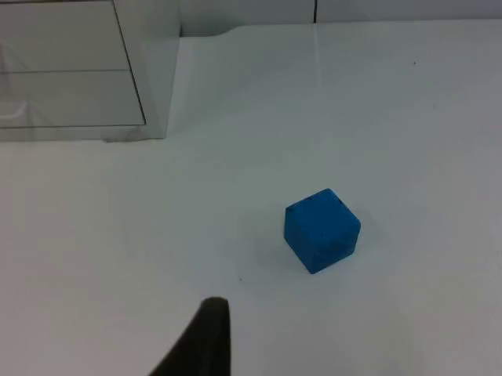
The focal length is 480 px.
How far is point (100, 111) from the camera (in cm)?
53.3
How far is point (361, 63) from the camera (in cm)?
64.6
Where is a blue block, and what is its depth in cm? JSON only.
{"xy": [321, 230], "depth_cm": 41.4}
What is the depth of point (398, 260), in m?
0.45
